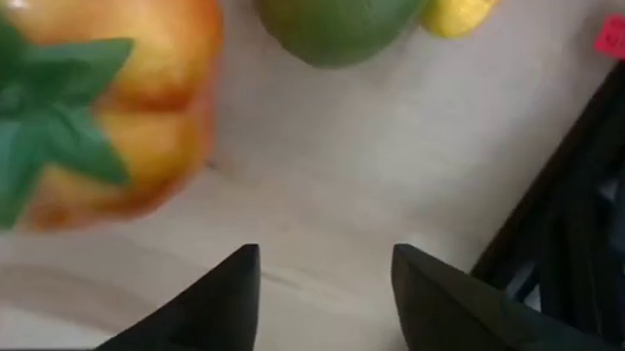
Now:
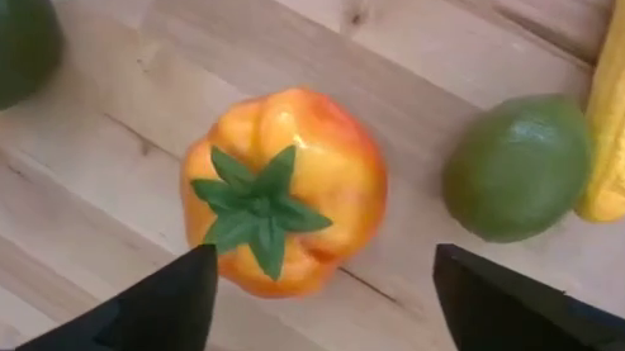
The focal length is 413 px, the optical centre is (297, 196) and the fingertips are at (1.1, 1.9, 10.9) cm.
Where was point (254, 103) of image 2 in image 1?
out of view
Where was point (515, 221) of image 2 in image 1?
[358, 29]
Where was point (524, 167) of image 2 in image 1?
out of view
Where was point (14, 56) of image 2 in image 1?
out of view
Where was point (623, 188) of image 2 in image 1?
out of view
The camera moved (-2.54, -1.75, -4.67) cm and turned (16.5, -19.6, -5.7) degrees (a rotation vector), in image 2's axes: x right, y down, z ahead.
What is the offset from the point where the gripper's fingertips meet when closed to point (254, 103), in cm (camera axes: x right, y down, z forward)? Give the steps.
In image 1: out of view, so can't triangulate
Estimated depth ~ 15.2 cm
Right of the camera = (x - centre x) * depth / focal length = (254 - 297) * 15.2 / 413 = -1.6 cm
Down from the camera = (y - centre y) * depth / focal length = (103 - 196) * 15.2 / 413 = -3.4 cm
Offset = (right, down, depth) - fingertips = (-1.6, -3.4, 15.2) - (1.1, 1.9, 10.9) = (-2.7, -5.3, 4.3) cm
Between the fingers? no
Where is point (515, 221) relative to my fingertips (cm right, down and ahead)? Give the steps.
In image 1: (358, 29)
Lens distortion: small
Corrected for the turn = (358, 29) rotated by (-16.5, 19.6, 5.7) degrees = (519, 160)
Disparity in y = 160 - 221 = -61 px
Pixels from centre = 160 - 196 = -36 px
Depth = (focal length * move down - pixels from centre * move ahead) / disparity = (413 * (-1.75) - (-36) * (-4.67)) / (-61) = (-722.75 - 168.12) / (-61) = -890.87 / (-61) = 14.6 cm
Right of the camera = (x - centre x) * depth / focal length = (515 - 297) * 14.6 / 413 = 7.7 cm
Down from the camera = (y - centre y) * depth / focal length = (221 - 196) * 14.6 / 413 = 0.9 cm
Offset = (right, down, depth) - fingertips = (7.7, 0.9, 14.6) - (1.1, 1.9, 10.9) = (6.6, -1.0, 3.7) cm
Between the fingers? no
